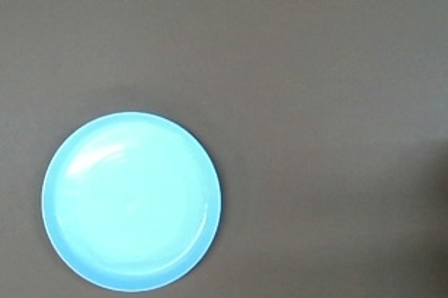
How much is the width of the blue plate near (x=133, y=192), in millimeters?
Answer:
184
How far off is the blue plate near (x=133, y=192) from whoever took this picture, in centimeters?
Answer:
59.2
